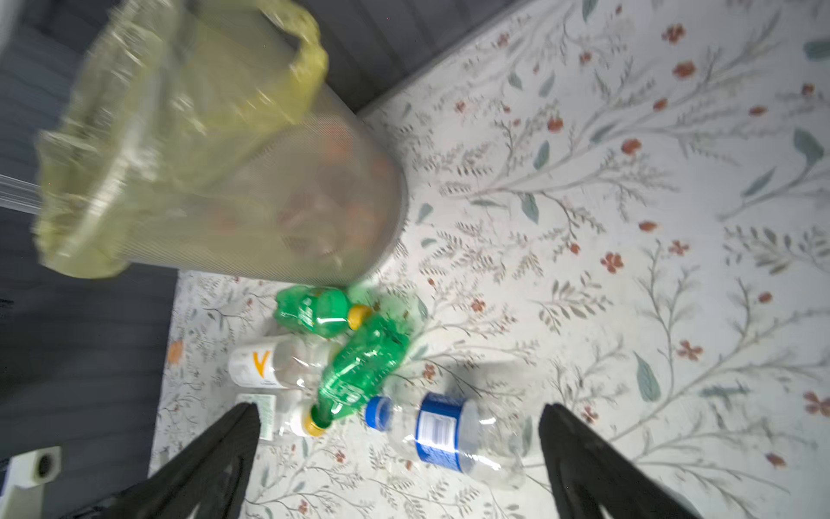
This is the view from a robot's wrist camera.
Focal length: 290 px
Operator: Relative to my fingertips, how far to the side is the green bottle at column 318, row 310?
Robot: Left: 9.9 cm.
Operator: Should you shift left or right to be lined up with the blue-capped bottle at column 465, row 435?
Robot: Right.
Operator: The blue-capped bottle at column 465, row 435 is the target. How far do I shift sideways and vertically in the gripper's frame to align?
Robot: Right: 5.6 cm and down: 15.0 cm.
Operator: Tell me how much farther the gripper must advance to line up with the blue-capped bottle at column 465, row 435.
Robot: About 9.1 cm.
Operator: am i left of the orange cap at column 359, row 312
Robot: No.
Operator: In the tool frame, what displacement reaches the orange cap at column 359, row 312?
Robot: Left: 4.7 cm, down: 13.0 cm and forward: 22.3 cm.
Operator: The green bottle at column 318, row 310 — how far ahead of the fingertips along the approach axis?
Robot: About 23.5 cm.
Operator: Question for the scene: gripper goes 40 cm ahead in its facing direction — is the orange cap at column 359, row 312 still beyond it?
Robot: No.
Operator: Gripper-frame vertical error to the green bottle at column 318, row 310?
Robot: Down: 13.6 cm.
